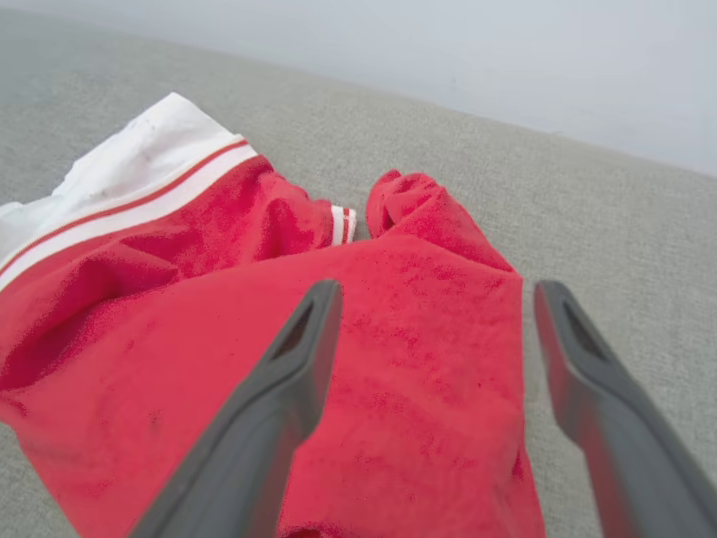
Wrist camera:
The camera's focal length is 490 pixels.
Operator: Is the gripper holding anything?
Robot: No, its fingers are open with nothing gripped between them.
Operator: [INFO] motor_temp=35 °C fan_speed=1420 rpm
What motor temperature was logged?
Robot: The logged motor temperature was 35 °C.
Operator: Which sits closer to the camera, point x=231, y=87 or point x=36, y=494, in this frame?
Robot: point x=36, y=494
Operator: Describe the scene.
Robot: Crumpled red fabric, which looks like a garment, lies on a grey surface, with a white section and striped trim toward the left. Two grey gripper fingers reach in from the bottom of the view. A plain pale area fills the top of the picture.
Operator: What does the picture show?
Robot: A gripper's view of a rumpled red and white garment spread on a grey surface.
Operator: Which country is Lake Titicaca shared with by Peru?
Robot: Bolivia
